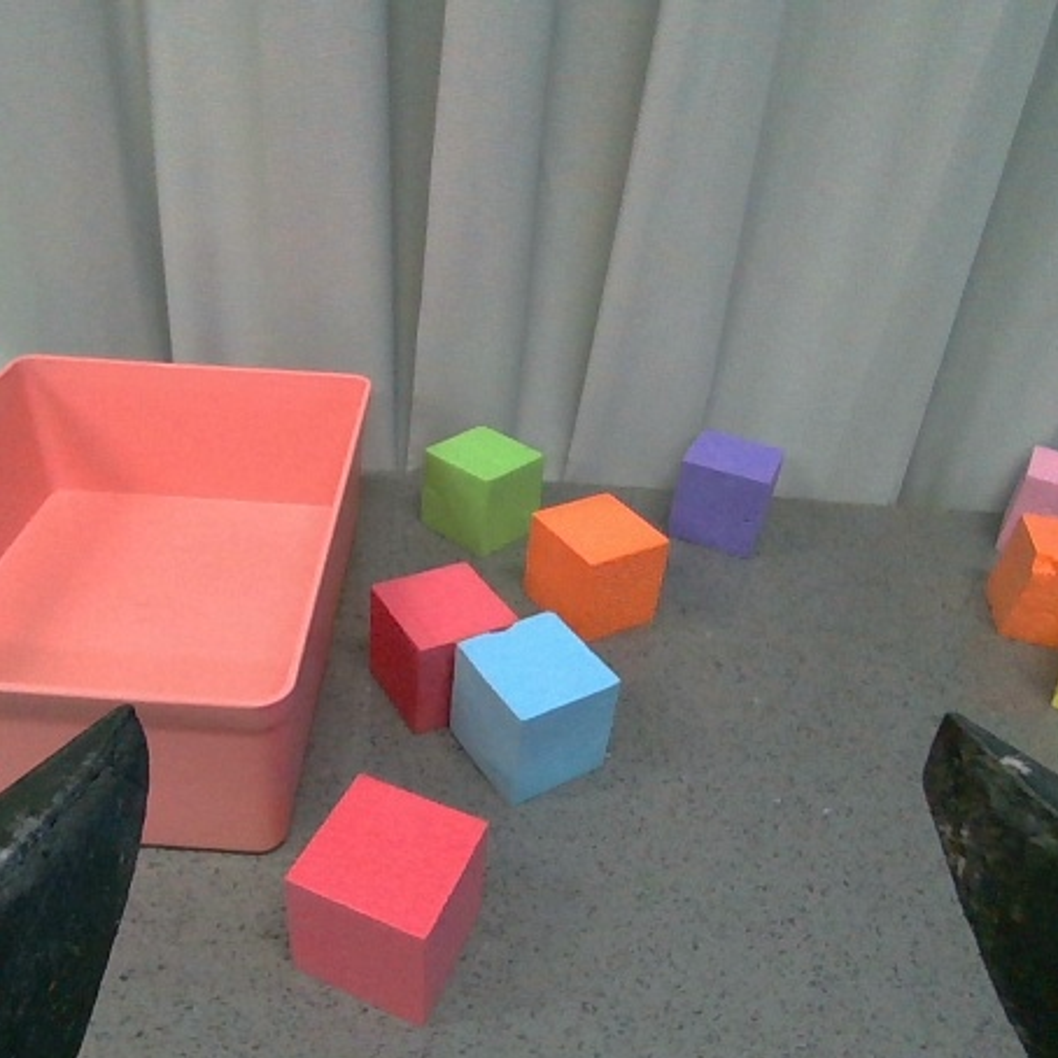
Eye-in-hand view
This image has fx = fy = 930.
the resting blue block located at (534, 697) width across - 3.3 in
